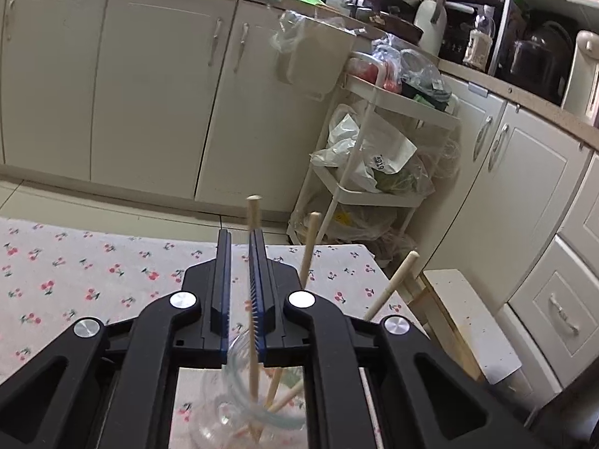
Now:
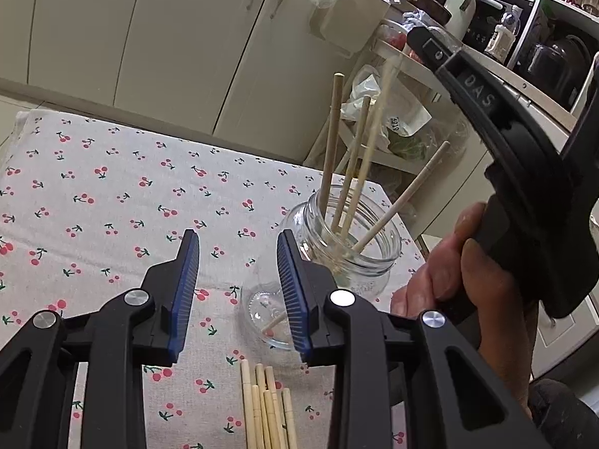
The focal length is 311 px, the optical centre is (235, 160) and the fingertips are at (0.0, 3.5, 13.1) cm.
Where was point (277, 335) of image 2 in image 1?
out of view
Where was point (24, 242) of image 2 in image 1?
out of view
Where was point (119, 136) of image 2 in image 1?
[66, 243]
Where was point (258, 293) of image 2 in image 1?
[215, 404]
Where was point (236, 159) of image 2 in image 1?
[193, 252]
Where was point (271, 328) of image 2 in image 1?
[224, 447]
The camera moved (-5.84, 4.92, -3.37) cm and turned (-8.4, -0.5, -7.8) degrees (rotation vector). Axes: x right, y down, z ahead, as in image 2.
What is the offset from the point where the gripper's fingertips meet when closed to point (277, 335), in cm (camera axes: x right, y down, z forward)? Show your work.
Same point in image 1: out of view, so can't triangulate
Depth by eye: about 20.9 cm
Right of the camera: about 3.2 cm
Down from the camera: about 13.3 cm
From the fingertips = (right, down, depth) - fingertips = (3.2, 13.3, 20.9) - (0.0, 3.5, 13.1) = (3.2, 9.8, 7.8) cm
Between the fingers? no
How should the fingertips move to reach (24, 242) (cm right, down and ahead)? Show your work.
Same point in image 1: out of view, so can't triangulate
Depth by eye: about 19.6 cm
Right of the camera: about -16.4 cm
Down from the camera: about 6.4 cm
From the fingertips = (right, down, depth) - fingertips = (-16.4, 6.4, 19.6) - (0.0, 3.5, 13.1) = (-16.4, 2.9, 6.5) cm
Between the fingers? no
